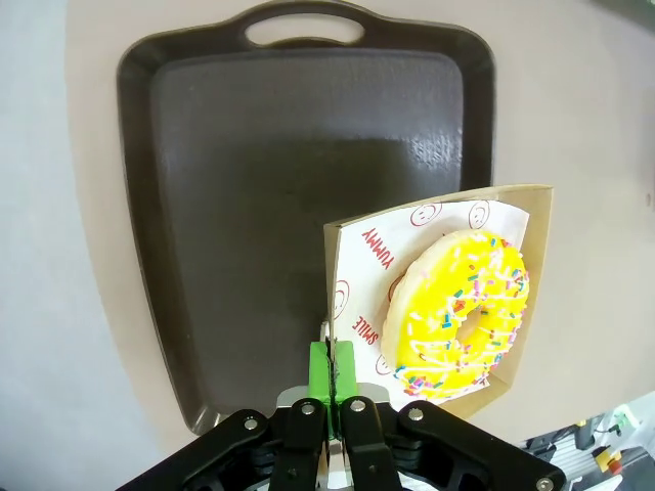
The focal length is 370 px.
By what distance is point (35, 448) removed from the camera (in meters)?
1.655

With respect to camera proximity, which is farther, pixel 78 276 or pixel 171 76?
pixel 78 276

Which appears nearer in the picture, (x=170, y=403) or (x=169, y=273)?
(x=169, y=273)

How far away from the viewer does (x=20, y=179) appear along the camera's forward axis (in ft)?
3.572

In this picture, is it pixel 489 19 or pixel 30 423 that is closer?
pixel 489 19

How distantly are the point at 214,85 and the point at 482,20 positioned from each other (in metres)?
0.227

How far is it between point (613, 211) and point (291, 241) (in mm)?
343

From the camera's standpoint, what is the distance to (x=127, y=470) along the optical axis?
1.723 meters

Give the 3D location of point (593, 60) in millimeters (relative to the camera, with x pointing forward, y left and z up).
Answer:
(259, -259, 185)

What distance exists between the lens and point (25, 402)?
150.1 centimetres

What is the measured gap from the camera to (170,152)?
274mm

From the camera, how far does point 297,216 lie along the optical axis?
0.299m

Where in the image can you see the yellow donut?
(461, 312)

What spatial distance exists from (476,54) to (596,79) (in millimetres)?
150

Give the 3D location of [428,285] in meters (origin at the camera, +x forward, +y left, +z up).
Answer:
(0.159, -0.044, -0.016)

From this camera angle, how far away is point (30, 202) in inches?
44.47

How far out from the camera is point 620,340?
0.387 metres

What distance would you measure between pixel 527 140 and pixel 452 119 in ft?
0.255
